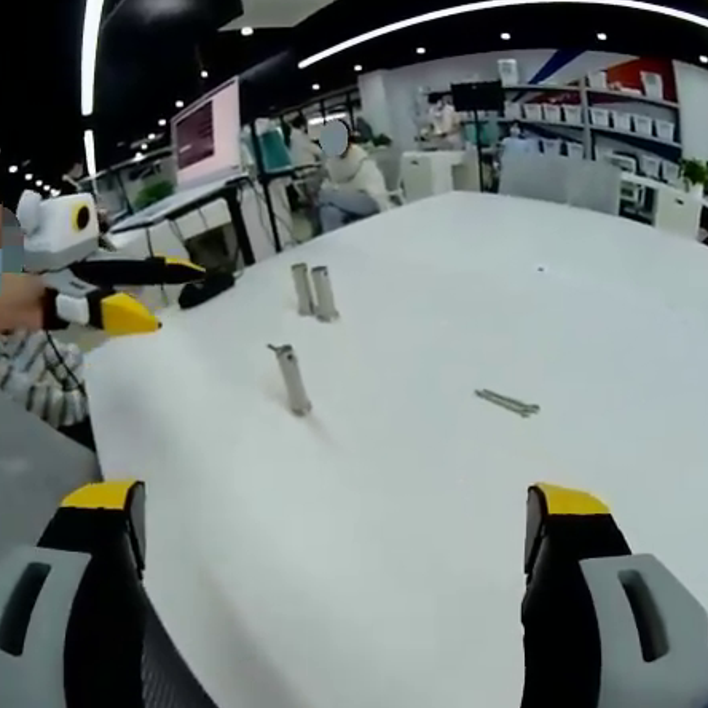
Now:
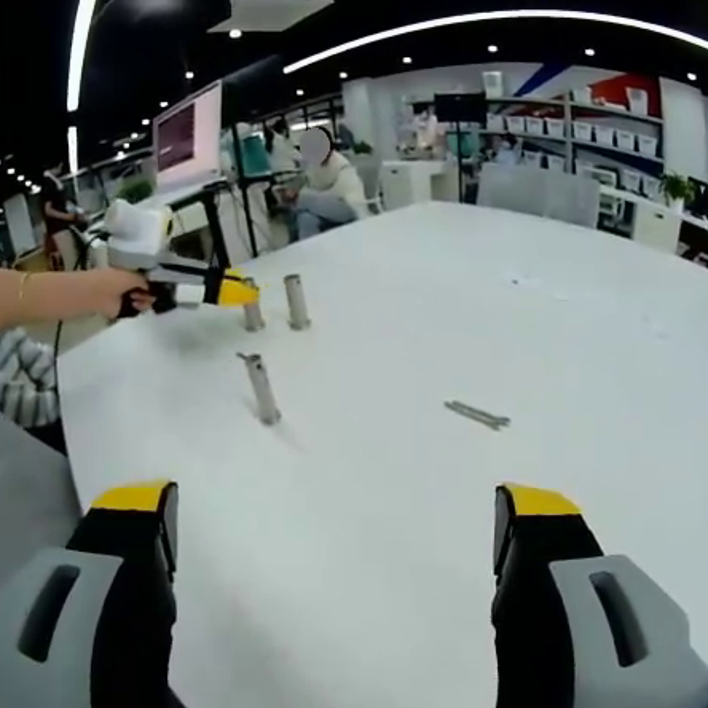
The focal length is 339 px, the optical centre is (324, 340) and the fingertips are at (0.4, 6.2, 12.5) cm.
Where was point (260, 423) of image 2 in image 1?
[291, 414]
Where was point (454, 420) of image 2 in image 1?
[483, 409]
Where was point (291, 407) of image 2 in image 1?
[319, 398]
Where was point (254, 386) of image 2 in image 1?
[285, 377]
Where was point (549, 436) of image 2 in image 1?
[576, 424]
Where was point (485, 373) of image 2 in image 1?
[512, 361]
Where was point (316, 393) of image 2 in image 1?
[346, 383]
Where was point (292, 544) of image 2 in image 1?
[324, 534]
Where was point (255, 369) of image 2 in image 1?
[286, 359]
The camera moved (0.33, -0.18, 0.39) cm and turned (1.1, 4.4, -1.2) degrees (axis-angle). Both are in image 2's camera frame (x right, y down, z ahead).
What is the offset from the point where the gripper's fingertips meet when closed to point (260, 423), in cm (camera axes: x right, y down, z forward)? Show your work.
Same point in image 1: (291, 414)
Lens distortion: small
Without the rotation = (291, 414) rotated by (-1.1, -4.4, 1.2) degrees = (263, 421)
Parallax in x = 263 - 260 = 3 px, too small to triangulate
Estimated depth ≈ 27.7 cm
Right of the camera ≈ -5.4 cm
Down from the camera ≈ 7.0 cm
From the fingertips = (right, down, depth) - fingertips = (-5.4, 7.0, 27.7) - (0.4, 6.2, 12.5) = (-5.8, 0.8, 15.2) cm
Would closing now pinch that exact spot? no
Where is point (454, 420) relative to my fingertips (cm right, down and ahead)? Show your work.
Same point in image 1: (483, 409)
Lens distortion: too large to triangulate
Estimated depth ≈ 25.0 cm
Right of the camera ≈ 10.3 cm
Down from the camera ≈ 6.3 cm
From the fingertips = (right, down, depth) - fingertips = (10.3, 6.3, 25.0) - (0.4, 6.2, 12.5) = (9.9, 0.1, 12.5) cm
Would closing now pinch that exact spot? no
